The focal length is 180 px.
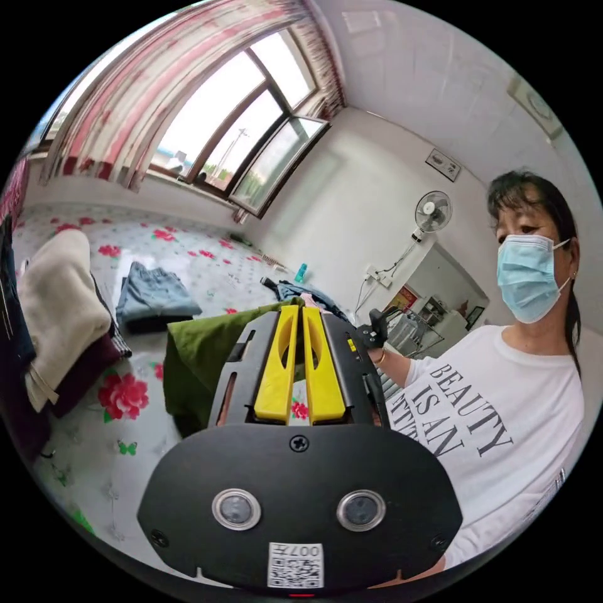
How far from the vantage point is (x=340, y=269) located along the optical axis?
79.65 inches

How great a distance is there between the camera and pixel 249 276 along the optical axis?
4.635 feet

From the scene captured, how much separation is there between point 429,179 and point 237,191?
7.744 feet

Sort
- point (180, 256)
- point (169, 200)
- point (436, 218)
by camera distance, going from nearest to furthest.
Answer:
point (180, 256)
point (169, 200)
point (436, 218)

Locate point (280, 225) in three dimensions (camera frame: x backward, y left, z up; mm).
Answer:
(-2148, 287, 1041)

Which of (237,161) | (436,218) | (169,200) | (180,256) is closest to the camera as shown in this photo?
(180,256)

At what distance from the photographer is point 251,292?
3.947 ft

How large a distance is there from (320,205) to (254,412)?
227.3 centimetres

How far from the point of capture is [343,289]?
6.740ft

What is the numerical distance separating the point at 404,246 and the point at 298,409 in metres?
1.944

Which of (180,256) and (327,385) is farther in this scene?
(180,256)

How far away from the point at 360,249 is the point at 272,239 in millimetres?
1129

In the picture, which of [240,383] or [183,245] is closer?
[240,383]

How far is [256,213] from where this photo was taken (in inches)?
70.20

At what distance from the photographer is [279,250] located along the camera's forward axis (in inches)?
87.43

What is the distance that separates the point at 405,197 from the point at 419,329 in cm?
273.0

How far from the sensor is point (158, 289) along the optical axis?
0.526 metres

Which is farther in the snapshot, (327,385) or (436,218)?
(436,218)

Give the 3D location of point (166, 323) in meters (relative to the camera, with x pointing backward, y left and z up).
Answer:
(-0.500, 0.470, -0.058)

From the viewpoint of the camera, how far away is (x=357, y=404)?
0.063m

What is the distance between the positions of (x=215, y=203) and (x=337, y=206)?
4.566 ft

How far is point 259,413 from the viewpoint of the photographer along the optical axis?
60 millimetres

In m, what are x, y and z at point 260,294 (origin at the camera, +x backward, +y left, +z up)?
(-1.265, 0.303, 0.088)
